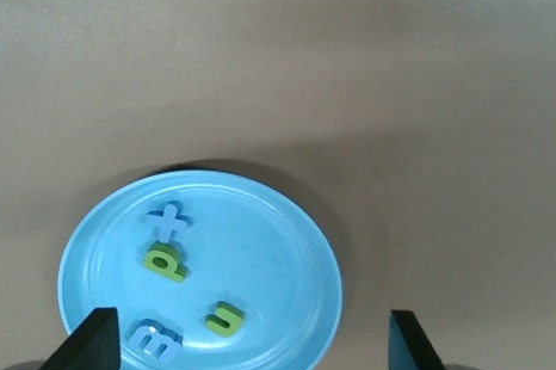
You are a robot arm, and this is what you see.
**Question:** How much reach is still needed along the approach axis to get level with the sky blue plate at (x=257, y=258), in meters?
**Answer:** Still 0.177 meters.

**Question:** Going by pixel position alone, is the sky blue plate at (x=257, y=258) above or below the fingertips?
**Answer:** The sky blue plate at (x=257, y=258) appears above the fingertips in the photo.

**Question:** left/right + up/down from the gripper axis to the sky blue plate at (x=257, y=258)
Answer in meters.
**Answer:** Go 0.009 meters to the left and 0.025 meters down.

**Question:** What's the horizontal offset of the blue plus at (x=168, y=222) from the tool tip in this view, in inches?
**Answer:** From here, 2.8 inches to the left.

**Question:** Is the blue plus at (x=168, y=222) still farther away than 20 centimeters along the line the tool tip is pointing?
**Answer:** no

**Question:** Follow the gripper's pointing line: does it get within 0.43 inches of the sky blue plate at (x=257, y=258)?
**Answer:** no

